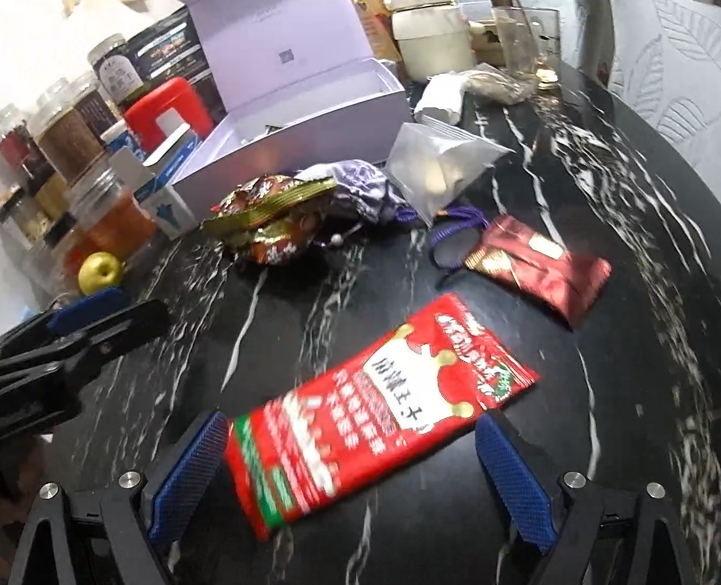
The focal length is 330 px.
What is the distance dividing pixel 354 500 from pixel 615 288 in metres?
0.16

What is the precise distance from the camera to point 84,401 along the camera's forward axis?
0.20 metres

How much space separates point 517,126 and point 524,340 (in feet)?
0.74

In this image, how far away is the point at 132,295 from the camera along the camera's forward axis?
0.27 m

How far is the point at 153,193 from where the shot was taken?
0.870 feet

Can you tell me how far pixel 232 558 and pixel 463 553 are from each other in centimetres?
10.0

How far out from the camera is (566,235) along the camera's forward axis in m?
0.16

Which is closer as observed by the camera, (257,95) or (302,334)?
(302,334)

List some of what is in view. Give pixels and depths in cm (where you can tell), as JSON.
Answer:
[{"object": "large red packet", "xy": [385, 401], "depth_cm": 12.4}, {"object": "glass", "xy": [518, 35]}, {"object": "dark red packet", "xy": [539, 268], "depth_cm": 14.0}, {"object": "white pot", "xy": [430, 35]}, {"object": "purple pouch", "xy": [359, 189], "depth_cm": 18.9}, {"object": "clear bag", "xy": [438, 162]}]

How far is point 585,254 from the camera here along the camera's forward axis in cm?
14.7

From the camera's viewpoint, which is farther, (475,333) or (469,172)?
(469,172)

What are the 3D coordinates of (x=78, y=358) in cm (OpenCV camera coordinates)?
(-10.4, 2.2, 8.5)

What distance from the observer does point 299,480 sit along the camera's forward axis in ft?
0.36

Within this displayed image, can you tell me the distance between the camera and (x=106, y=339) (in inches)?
4.13

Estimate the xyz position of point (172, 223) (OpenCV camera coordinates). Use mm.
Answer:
(-195, -75, 295)

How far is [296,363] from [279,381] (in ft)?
0.04

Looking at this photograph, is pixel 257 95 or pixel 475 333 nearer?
pixel 475 333

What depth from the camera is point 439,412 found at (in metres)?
0.12
